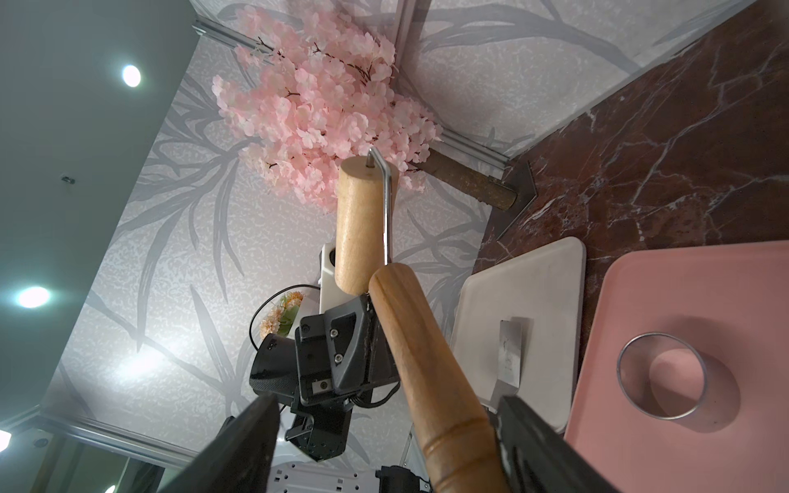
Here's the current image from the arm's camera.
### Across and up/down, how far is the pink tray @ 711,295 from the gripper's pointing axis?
right by 30.1 centimetres, down by 6.4 centimetres

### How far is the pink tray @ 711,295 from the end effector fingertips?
34.4 centimetres

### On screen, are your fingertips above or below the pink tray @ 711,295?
below

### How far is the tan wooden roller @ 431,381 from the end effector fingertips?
2.2 centimetres

